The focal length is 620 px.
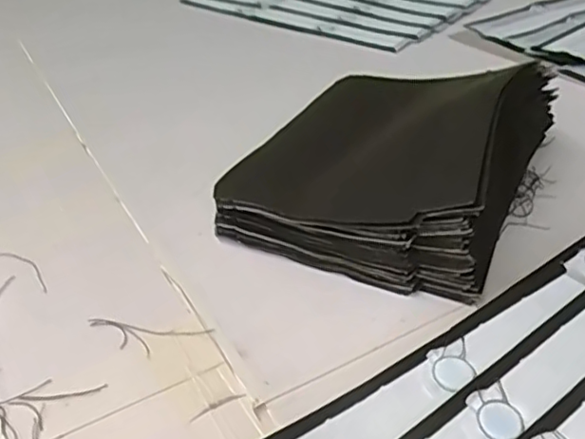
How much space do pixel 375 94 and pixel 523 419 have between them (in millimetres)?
331

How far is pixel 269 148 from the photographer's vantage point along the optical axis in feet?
1.698

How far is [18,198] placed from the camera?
0.499 metres

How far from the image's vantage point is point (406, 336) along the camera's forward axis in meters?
0.386

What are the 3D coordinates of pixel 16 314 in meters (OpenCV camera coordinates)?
(-0.181, 0.062, 0.405)

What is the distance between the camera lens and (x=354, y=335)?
0.387 metres

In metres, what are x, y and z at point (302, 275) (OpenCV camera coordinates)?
(0.007, 0.039, 0.433)

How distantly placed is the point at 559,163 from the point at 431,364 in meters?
0.265

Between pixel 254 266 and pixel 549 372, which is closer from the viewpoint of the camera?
pixel 549 372

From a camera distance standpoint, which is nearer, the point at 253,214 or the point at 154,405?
the point at 154,405

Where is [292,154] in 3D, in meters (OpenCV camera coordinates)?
(0.000, -0.053, 0.502)

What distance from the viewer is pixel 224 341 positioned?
15.19 inches

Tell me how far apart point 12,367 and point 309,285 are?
19.3 centimetres

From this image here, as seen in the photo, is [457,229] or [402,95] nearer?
[457,229]

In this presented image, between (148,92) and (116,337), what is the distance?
52.3 cm

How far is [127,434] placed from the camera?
1.086 ft

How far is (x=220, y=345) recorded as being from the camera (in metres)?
0.383

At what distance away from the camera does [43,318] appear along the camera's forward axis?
0.401 m

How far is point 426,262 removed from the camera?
40.6 centimetres

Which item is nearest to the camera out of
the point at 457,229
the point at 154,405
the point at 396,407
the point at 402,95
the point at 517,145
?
the point at 396,407

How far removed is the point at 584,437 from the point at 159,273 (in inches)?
11.21

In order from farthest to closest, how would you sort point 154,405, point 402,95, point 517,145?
point 402,95 → point 517,145 → point 154,405

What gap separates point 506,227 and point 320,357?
0.189 metres
